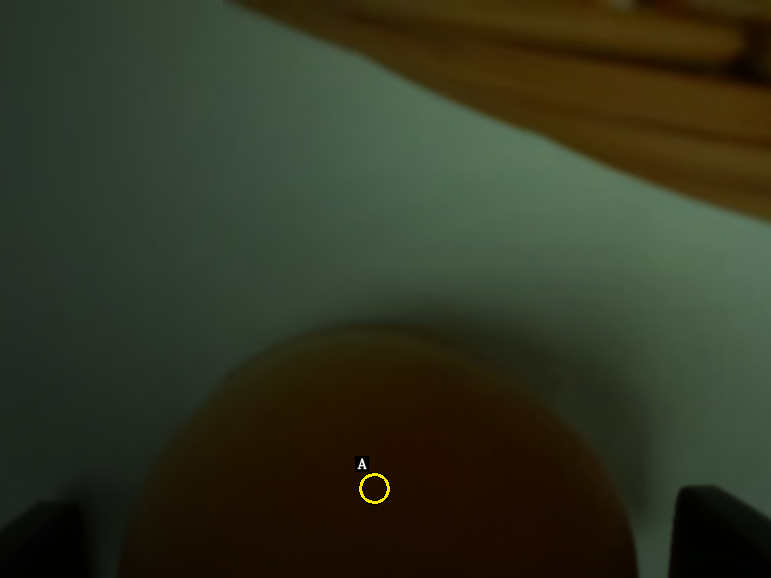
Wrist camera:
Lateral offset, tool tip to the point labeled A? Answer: left by 0.2 cm
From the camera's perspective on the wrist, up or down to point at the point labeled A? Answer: up
